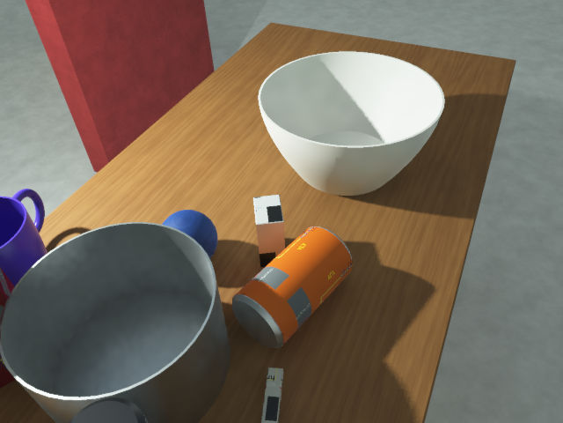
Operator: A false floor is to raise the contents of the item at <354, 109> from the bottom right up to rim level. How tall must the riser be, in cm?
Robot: 10.5
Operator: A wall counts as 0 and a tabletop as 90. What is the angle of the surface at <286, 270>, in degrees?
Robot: 90
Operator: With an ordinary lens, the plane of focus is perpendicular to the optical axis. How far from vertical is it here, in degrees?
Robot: 44
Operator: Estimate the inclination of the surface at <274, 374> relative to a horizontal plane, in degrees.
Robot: 0
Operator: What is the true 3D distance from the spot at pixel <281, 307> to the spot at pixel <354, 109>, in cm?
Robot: 38.3
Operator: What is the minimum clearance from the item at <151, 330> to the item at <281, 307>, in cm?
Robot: 1.0
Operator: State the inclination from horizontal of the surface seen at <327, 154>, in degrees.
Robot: 79
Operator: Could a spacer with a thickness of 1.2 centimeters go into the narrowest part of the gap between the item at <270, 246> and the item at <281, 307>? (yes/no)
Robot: no
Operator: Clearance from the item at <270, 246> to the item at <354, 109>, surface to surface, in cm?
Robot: 5.9
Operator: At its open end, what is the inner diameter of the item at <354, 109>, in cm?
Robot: 22.6
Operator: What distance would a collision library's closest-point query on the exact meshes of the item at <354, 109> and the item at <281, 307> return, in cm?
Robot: 8.0
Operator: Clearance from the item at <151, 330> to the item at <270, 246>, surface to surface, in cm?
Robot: 7.4
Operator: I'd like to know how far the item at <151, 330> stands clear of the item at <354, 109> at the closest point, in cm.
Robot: 17.5
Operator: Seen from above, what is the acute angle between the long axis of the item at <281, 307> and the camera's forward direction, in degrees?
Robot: 43
